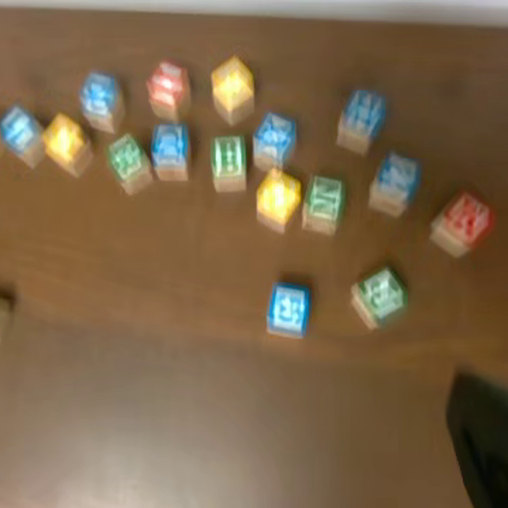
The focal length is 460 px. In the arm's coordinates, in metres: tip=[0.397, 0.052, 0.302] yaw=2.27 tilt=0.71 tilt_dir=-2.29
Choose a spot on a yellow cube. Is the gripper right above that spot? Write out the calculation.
Yellow cube: pixel (281, 188)
Going straight down, the gripper lands at: (249, 391)
Error right in the picture ≈ 0.032 m
Error up in the picture ≈ 0.167 m
Picture right, in the arm's axes = (cos(yaw), sin(yaw)) = (cos(2.27), sin(2.27)) = (-0.644, 0.765)
Picture up, in the arm's axes = (-sin(yaw), cos(yaw)) = (-0.765, -0.644)
Move = error right · picture right + error up · picture up = 0.032 · (-0.644, 0.765) + 0.167 · (-0.765, -0.644) = (-0.148, -0.083) m
New position = tip + move = (0.397, 0.052) + (-0.148, -0.083) = (0.249, -0.031) m
Distance to move = √((-0.148)² + (-0.083)²) = 0.170 m
Lined up (within 0.02 m)? 0.170 ≥ 0.02, so no
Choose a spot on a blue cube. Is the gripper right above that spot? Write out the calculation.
Blue cube: pixel (291, 297)
Going straight down, the gripper lands at: (249, 391)
Error right in the picture ≈ 0.037 m
Error up in the picture ≈ 0.075 m
Picture right, in the arm's axes = (cos(yaw), sin(yaw)) = (cos(2.27), sin(2.27)) = (-0.644, 0.765)
Picture up, in the arm's axes = (-sin(yaw), cos(yaw)) = (-0.765, -0.644)
Move = error right · picture right + error up · picture up = 0.037 · (-0.644, 0.765) + 0.075 · (-0.765, -0.644) = (-0.081, -0.020) m
New position = tip + move = (0.397, 0.052) + (-0.081, -0.020) = (0.316, 0.032) m
Distance to move = √((-0.081)² + (-0.020)²) = 0.083 m
Lined up (within 0.02 m)? 0.083 ≥ 0.02, so no
